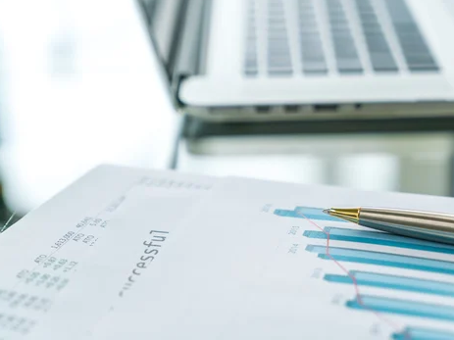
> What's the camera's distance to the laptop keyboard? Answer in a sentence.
It's 57.3 centimeters away.
